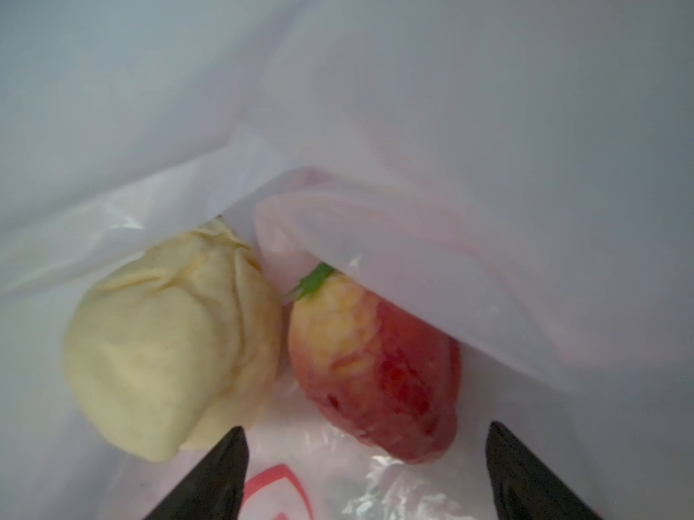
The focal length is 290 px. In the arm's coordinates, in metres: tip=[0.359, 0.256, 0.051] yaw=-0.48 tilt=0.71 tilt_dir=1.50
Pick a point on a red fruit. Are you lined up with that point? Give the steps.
Red fruit: at (380, 368)
Going straight down, the gripper lands at: (386, 407)
Gap right in the image ≈ 0.009 m, ignoring height (the point only appears left of the landing spot because of the viewpoint)
Gap up in the image ≈ 0.020 m
Image right, in the arm's axes = (cos(yaw), sin(yaw)) = (cos(-0.48), sin(-0.48)) = (0.887, -0.462)
Image up, in the arm's axes = (-sin(yaw), cos(yaw)) = (0.462, 0.887)
Move = gap right · image right + gap up · image up = 0.009 · (0.887, -0.462) + 0.020 · (0.462, 0.887) = (0.017, 0.014) m
Goal = tip + move = (0.359, 0.256) + (0.017, 0.014) = (0.376, 0.270) m
Length of the move = √(0.017² + 0.014²) = 0.022 m
Lined up (within 0.02 m)? 0.022 ≥ 0.02, so no
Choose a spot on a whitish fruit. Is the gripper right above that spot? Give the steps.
Whitish fruit: at (169, 351)
Going straight down, the gripper lands at: (386, 407)
Gap right in the image ≈ -0.058 m
Gap up in the image ≈ 0.025 m
Image right, in the arm's axes = (cos(yaw), sin(yaw)) = (cos(-0.48), sin(-0.48)) = (0.887, -0.462)
Image up, in the arm's axes = (-sin(yaw), cos(yaw)) = (0.462, 0.887)
Move = gap right · image right + gap up · image up = -0.058 · (0.887, -0.462) + 0.025 · (0.462, 0.887) = (-0.040, 0.049) m
Goal = tip + move = (0.359, 0.256) + (-0.040, 0.049) = (0.319, 0.305) m
Length of the move = √((-0.040)² + 0.049²) = 0.063 m
Lined up (within 0.02 m)? 0.063 ≥ 0.02, so no
